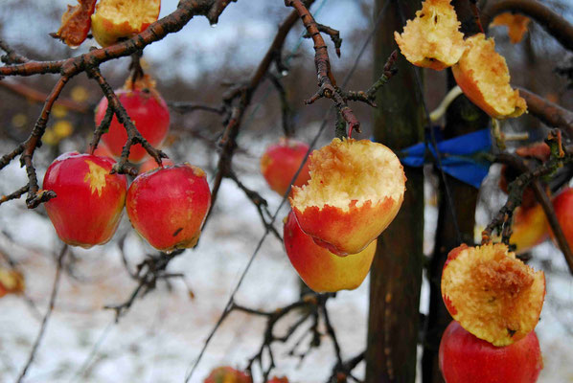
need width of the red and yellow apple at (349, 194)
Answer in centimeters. 7.0 centimeters.
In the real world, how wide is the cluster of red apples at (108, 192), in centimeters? 13.1 centimeters.
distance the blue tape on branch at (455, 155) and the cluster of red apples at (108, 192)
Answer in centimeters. 36.4 centimeters.
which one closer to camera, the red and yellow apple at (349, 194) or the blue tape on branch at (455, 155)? The red and yellow apple.
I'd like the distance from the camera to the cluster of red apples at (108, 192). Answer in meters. 0.730 meters.
